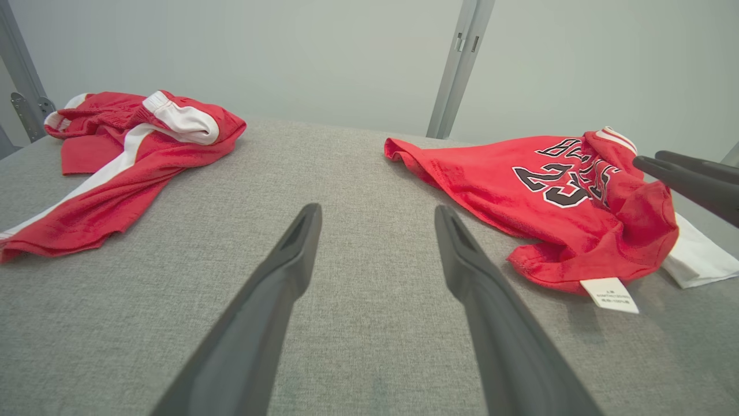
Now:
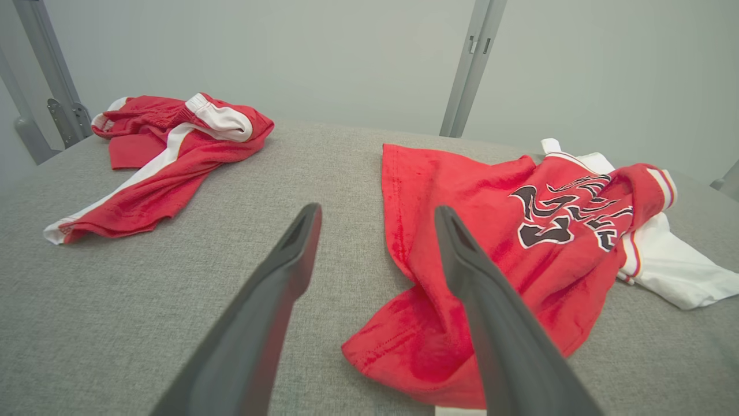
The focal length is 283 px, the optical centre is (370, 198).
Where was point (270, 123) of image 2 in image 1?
[241, 124]
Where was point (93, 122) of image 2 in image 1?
[47, 121]
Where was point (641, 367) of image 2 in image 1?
[634, 395]
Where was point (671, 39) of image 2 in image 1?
[659, 40]
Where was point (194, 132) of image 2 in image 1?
[154, 133]
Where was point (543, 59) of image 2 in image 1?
[531, 59]
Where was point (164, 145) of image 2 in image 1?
[121, 148]
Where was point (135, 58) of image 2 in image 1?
[105, 50]
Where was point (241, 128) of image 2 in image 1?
[205, 130]
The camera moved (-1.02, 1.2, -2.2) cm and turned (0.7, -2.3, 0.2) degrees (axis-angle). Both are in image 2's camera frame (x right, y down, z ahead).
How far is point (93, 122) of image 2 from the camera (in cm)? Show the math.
Match in image 1: (47, 121)
Lens distortion: too large to triangulate
Estimated depth ~ 32.8 cm
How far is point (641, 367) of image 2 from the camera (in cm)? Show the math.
Match in image 1: (634, 395)
Lens distortion: too large to triangulate
Estimated depth ~ 18.7 cm
